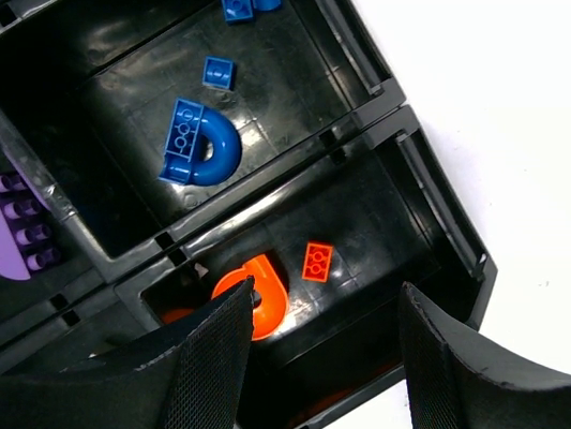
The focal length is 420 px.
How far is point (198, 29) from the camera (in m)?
0.248
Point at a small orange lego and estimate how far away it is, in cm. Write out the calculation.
Pixel: (319, 252)
Edges: (314, 280), (320, 244)
Apparent size = sqrt((320 - 314)^2 + (280 - 244)^2) = 36 px
Real size ≈ 2.4 cm
Depth = focal length * real size / apparent size = 420 * 2.4 / 36 = 28.0 cm
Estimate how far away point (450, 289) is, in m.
0.260
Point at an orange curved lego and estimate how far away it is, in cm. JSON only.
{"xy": [270, 313], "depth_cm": 26.4}
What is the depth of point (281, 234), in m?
0.276
